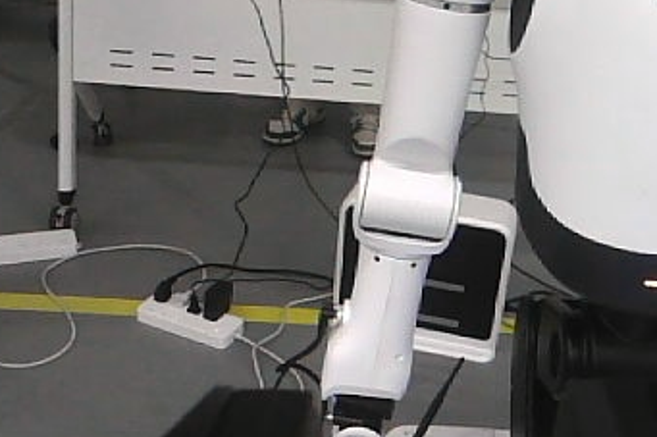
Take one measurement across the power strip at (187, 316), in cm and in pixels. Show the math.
Real span ~ 22.2 cm
Opposite edges: (144, 302), (239, 333)
Apparent span = sqrt((239 - 144)**2 + (333 - 302)**2) = 100 px
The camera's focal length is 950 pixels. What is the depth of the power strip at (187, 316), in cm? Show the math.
Distance = focal length * real span / apparent span = 950 * 22.2 / 100 = 210.9 cm
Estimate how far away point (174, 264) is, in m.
2.22
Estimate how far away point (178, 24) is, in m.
2.25
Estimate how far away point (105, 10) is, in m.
2.22
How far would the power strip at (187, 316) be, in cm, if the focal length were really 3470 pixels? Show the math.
Distance = focal length * real span / apparent span = 3470 * 22.2 / 100 = 770.3 cm
